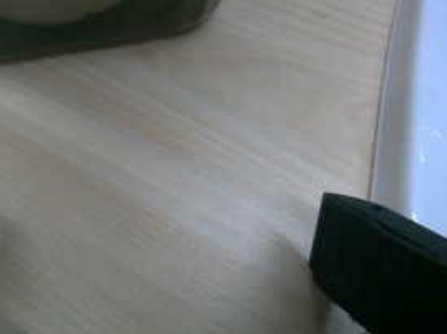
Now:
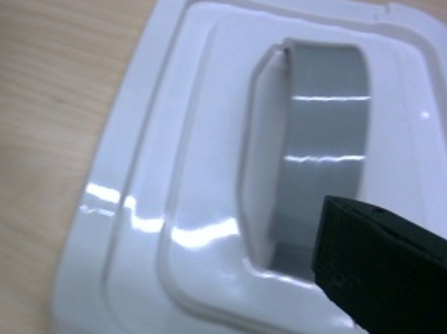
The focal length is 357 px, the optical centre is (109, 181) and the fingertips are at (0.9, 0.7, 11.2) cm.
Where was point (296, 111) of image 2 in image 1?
out of view
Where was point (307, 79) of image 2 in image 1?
out of view
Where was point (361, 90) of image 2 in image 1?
out of view
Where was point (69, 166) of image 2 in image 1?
[353, 90]
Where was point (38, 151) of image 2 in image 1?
[307, 69]
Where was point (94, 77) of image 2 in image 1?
out of view
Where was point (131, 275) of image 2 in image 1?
out of view
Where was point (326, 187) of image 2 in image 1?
out of view
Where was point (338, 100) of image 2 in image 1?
out of view
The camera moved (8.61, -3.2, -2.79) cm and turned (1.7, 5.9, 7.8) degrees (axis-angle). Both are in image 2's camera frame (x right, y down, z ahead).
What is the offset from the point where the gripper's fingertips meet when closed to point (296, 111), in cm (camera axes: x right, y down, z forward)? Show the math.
Match in image 1: out of view, so can't triangulate
Estimated depth: about 12.6 cm
Right of the camera = (x - centre x) * depth / focal length = (296 - 109) * 12.6 / 357 = 6.6 cm
Down from the camera = (y - centre y) * depth / focal length = (111 - 181) * 12.6 / 357 = -2.5 cm
Offset = (right, down, depth) - fingertips = (6.6, -2.5, 12.6) - (0.9, 0.7, 11.2) = (5.7, -3.2, 1.4) cm
Is that point where the fingertips would close? no
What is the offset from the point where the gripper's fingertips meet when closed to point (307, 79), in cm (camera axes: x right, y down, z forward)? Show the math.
Match in image 1: out of view, so can't triangulate
Estimated depth: about 13.1 cm
Right of the camera = (x - centre x) * depth / focal length = (307 - 109) * 13.1 / 357 = 7.3 cm
Down from the camera = (y - centre y) * depth / focal length = (79 - 181) * 13.1 / 357 = -3.7 cm
Offset = (right, down, depth) - fingertips = (7.3, -3.7, 13.1) - (0.9, 0.7, 11.2) = (6.4, -4.4, 1.9) cm
Is that point where the fingertips would close? no
